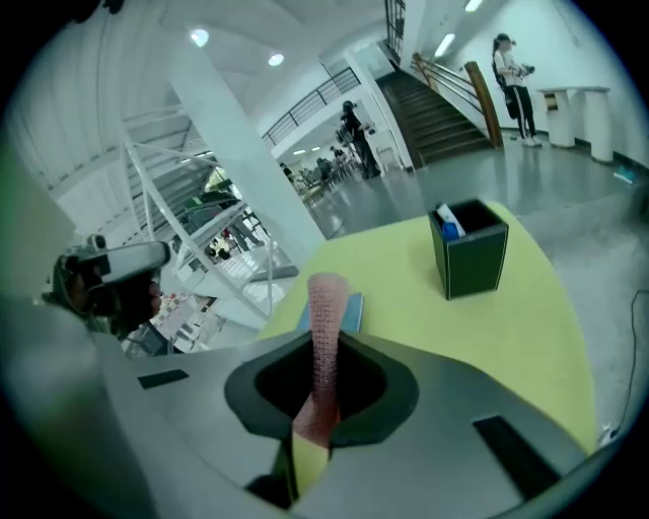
<question>Which is the more faraway one, the spot at (469, 247) or the spot at (352, 311)? Answer in JSON.</question>
<answer>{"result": "spot at (352, 311)"}</answer>
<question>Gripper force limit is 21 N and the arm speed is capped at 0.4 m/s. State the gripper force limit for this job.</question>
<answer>21 N</answer>
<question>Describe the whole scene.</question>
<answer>A gripper is above a yellow-green table with an open dark container on it, and a pink textured object is between its jaws. Behind it is a large bright indoor space with a staircase, railings, white walls and several people. A gloved hand or handheld device is visible at the left.</answer>
<question>What's the camera depth reading for the spot at (328, 304)? Give it in m. Answer in JSON.</question>
<answer>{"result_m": 0.098}</answer>
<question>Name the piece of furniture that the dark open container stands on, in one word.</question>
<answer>Table</answer>
<question>Point (341, 233) is how far from the camera? Give it in m. Answer in JSON.</question>
<answer>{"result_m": 1.608}</answer>
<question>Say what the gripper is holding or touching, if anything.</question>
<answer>a pink, textured, elongated object</answer>
